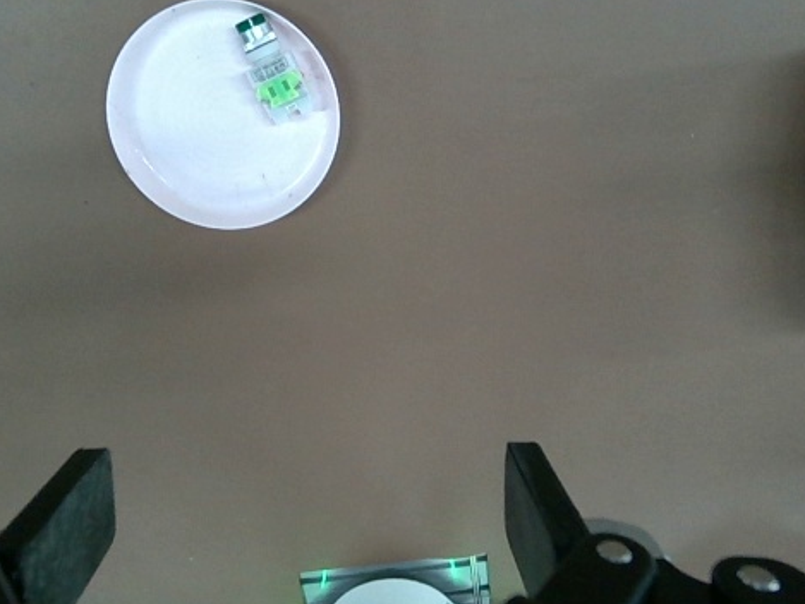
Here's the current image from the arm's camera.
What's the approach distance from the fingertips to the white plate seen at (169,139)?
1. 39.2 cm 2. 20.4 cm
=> 1.
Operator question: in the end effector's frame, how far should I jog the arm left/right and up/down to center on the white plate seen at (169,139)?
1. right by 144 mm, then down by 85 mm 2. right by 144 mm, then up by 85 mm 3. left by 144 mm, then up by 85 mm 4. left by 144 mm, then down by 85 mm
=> 3.
